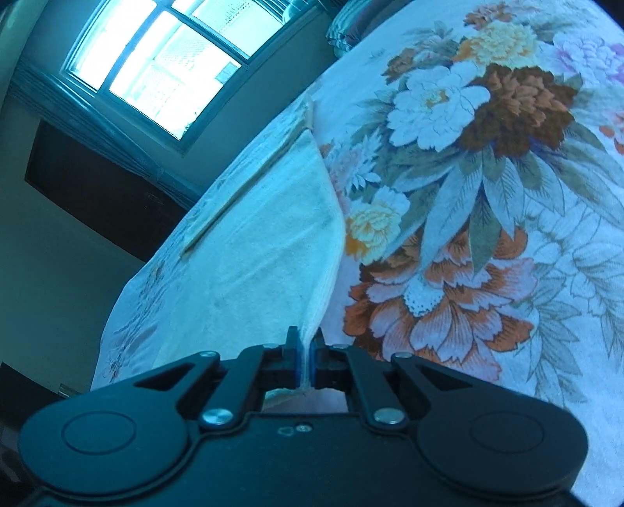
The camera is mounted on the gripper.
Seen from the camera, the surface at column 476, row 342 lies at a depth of 119 millimeters.
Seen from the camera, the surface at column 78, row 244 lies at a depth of 2206 millimeters.
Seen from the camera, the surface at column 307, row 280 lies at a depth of 223 millimeters.
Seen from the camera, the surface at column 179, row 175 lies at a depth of 2169 millimeters.
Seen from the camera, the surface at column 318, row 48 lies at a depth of 1661 millimeters.
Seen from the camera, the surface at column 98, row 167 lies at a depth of 1954 millimeters.
